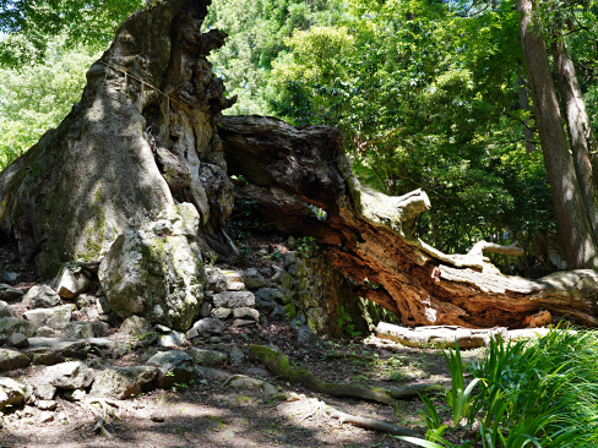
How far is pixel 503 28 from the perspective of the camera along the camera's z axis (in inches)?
431

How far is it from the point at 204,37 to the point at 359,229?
3.61 metres

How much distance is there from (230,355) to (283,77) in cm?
1071

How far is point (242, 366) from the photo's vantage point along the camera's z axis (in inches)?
178

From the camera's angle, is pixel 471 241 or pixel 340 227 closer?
pixel 340 227

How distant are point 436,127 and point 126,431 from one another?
969 cm

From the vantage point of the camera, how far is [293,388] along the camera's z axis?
13.9ft

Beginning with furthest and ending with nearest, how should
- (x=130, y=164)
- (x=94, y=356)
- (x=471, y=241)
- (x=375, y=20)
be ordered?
(x=471, y=241) → (x=375, y=20) → (x=130, y=164) → (x=94, y=356)

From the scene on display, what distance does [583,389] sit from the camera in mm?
3346

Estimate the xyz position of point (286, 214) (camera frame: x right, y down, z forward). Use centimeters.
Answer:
(-20, -14, 792)

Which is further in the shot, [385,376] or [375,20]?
[375,20]

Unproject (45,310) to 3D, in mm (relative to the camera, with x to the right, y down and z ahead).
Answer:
(-2152, 735, 4445)

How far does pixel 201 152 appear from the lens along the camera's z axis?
7364 mm

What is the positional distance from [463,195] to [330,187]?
15.7ft

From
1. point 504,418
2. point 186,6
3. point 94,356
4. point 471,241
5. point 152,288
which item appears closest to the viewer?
point 504,418

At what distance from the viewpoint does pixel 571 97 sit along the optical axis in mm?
9461

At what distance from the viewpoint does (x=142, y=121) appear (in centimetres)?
625

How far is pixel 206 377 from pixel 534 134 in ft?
42.6

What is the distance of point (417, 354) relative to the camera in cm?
678

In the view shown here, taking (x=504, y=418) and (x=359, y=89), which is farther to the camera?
(x=359, y=89)

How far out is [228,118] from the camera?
7.99 m

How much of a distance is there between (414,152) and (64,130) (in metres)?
6.76

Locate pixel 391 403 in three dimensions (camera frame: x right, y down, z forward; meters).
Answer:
(0.74, 1.43, 4.06)
